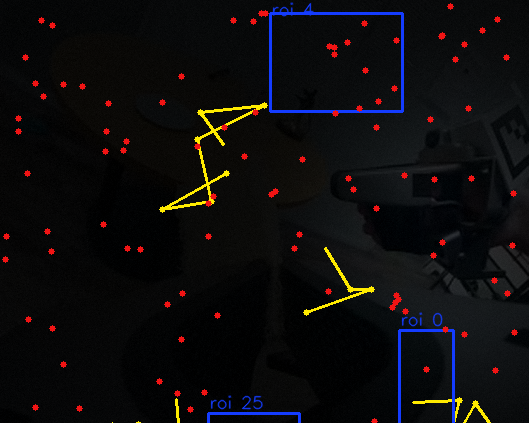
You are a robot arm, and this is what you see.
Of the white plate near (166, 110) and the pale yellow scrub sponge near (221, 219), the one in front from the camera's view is the pale yellow scrub sponge.
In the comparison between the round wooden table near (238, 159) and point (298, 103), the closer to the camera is the round wooden table near (238, 159).
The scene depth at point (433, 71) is 125 cm.
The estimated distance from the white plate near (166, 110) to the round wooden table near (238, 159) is 23 cm.
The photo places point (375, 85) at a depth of 131 cm.
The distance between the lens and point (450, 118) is 146 cm.
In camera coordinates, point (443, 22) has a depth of 105 cm.
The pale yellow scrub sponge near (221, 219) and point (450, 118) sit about 198 cm from each other.
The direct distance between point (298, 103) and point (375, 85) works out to 49 cm.
